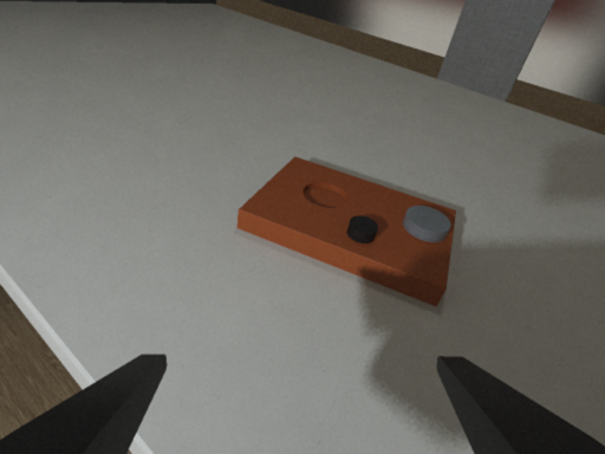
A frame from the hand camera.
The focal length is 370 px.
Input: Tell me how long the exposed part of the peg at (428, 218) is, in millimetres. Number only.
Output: 10
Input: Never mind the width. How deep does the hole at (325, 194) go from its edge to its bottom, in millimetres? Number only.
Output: 6
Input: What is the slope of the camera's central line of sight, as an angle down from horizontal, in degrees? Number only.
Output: 37
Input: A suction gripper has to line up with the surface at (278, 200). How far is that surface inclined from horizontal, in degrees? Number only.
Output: 0
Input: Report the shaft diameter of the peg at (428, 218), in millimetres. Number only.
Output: 34
